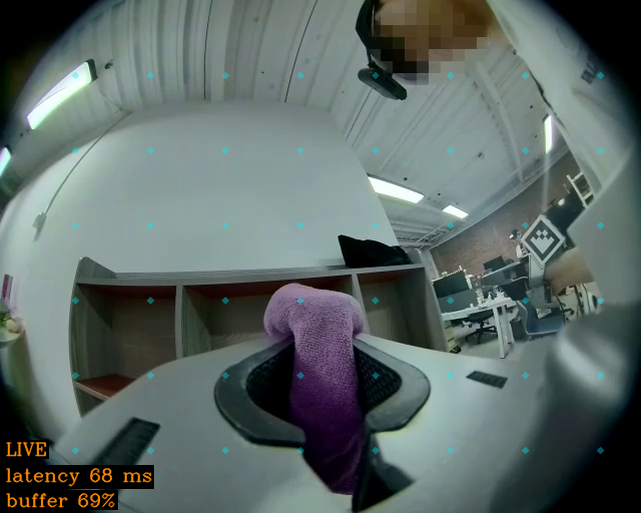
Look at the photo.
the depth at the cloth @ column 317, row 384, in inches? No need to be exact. 3 inches, roughly.
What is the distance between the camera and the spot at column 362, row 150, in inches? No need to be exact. Roughly 64 inches from the viewpoint.
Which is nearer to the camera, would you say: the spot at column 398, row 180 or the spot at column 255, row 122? It looks like the spot at column 255, row 122 is nearer.
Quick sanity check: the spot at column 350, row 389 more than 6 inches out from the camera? no
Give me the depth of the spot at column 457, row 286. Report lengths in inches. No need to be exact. It's 69 inches away.
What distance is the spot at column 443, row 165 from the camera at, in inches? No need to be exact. That's 74 inches.
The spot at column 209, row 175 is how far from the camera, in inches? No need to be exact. Maybe 18 inches.
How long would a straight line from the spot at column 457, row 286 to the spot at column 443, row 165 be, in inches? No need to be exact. It comes to 77 inches.
